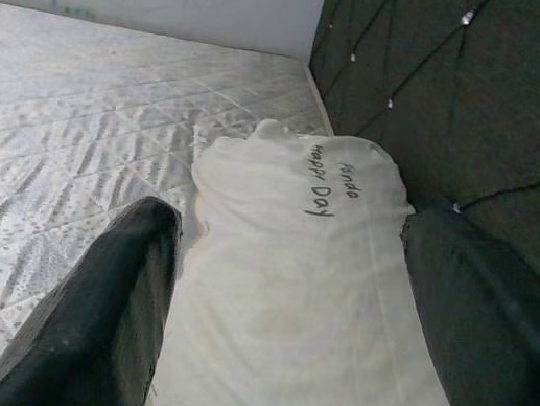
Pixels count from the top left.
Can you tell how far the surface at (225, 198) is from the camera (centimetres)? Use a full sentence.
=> Along the camera's viewing axis, the surface at (225, 198) is 54.0 cm out.
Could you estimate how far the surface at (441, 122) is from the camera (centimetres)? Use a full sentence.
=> The surface at (441, 122) is at a depth of 58.2 cm.
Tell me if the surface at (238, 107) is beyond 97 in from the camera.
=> No.
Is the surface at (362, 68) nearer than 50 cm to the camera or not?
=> No.
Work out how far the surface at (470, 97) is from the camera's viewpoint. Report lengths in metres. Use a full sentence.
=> The surface at (470, 97) has a depth from the camera of 0.526 m.
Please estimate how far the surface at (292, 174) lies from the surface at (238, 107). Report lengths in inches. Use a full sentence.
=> A string stretched from the surface at (292, 174) to the surface at (238, 107) would measure 22.0 in.
